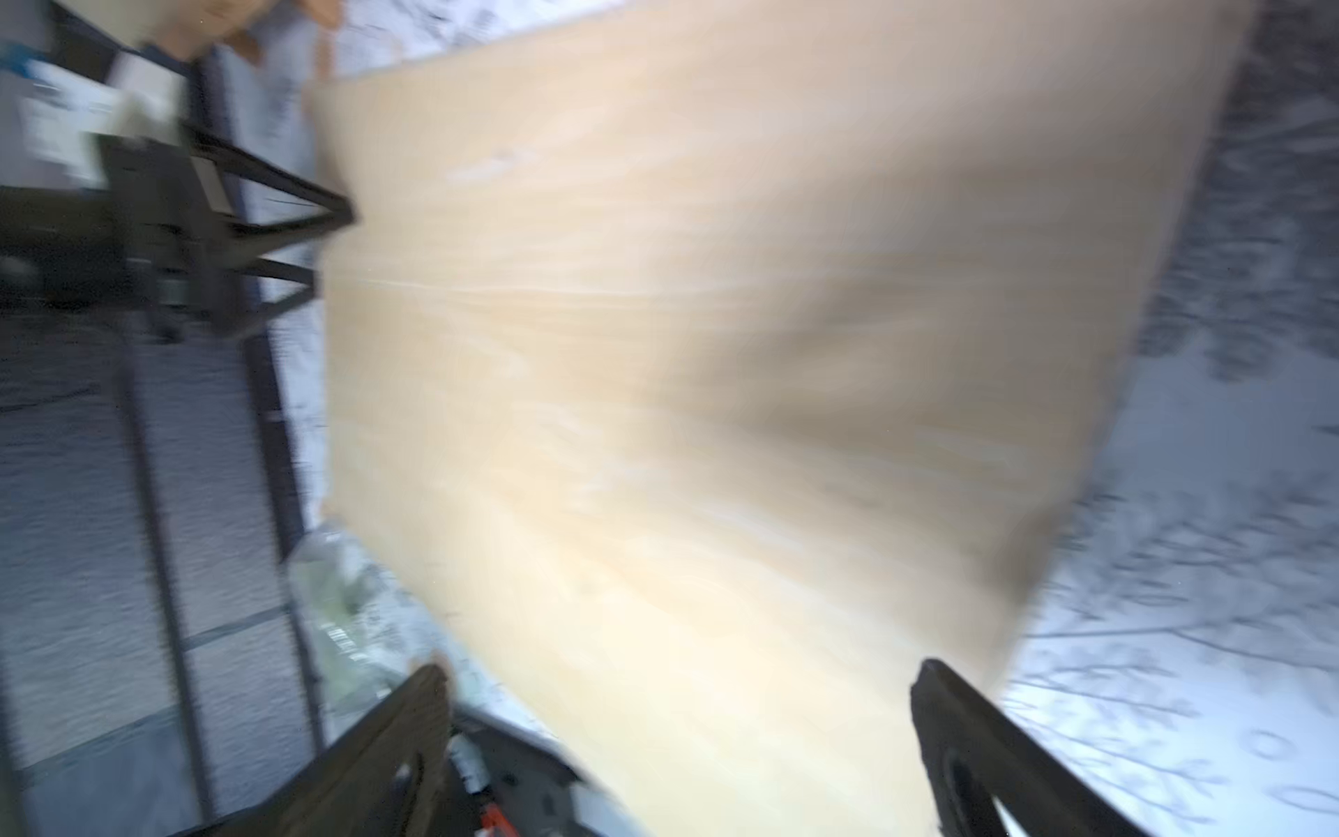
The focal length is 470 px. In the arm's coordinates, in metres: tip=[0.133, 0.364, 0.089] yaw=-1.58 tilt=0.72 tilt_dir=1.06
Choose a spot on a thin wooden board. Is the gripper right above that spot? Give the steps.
Thin wooden board: at (741, 268)
Spot straight below the gripper: (814, 563)
Gap right in the picture ≈ -0.029 m
Gap up in the picture ≈ 0.089 m
Picture right, in the arm's axes = (cos(yaw), sin(yaw)) = (cos(-1.58), sin(-1.58)) = (-0.009, -1.000)
Picture up, in the arm's axes = (-sin(yaw), cos(yaw)) = (1.000, -0.009)
Move = gap right · picture right + gap up · picture up = -0.029 · (-0.009, -1.000) + 0.089 · (1.000, -0.009) = (0.089, 0.028) m
New position = tip + move = (0.133, 0.364) + (0.089, 0.028) = (0.222, 0.392) m
Distance to move = √(0.089² + 0.028²) = 0.093 m
Lined up (within 0.02 m)? 0.093 ≥ 0.02, so no
